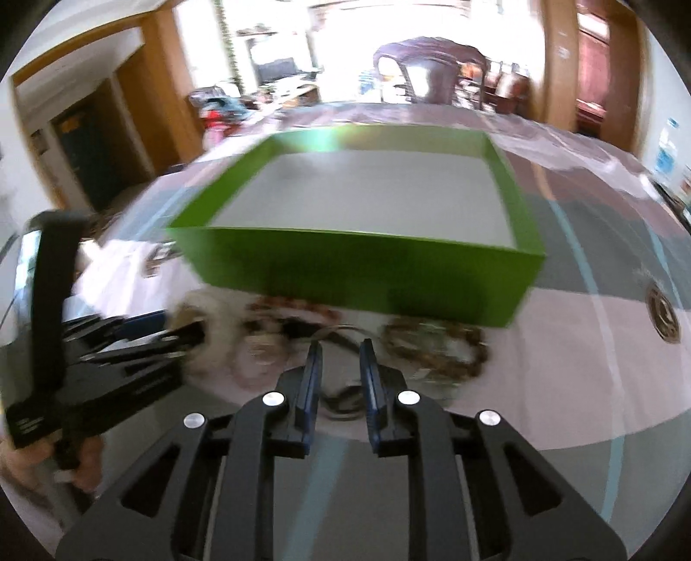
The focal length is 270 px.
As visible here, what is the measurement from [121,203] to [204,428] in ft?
14.491

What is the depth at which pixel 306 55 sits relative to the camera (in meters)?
3.884

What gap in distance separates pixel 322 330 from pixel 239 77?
162.98 inches

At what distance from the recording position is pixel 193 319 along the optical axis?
173 mm

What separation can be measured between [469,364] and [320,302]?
0.115 meters

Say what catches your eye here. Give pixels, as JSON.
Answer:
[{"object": "brown bead bracelet", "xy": [436, 345]}, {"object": "bangle", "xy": [334, 331]}]

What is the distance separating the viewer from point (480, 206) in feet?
0.806

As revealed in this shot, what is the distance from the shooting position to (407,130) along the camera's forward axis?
25.9cm

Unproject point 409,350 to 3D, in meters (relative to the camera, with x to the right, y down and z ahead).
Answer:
(0.043, 0.044, 0.160)

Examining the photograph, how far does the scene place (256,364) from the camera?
0.584ft

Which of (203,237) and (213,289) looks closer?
(203,237)

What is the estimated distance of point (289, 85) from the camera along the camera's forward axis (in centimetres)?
350.0

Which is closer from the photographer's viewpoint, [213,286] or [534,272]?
[534,272]

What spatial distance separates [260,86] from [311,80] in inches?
51.72

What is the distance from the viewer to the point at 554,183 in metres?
0.267

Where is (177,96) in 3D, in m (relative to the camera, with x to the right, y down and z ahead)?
(-1.870, -2.103, 2.051)

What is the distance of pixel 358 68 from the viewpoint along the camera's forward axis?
3.724 m

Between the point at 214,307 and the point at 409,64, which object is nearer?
the point at 214,307
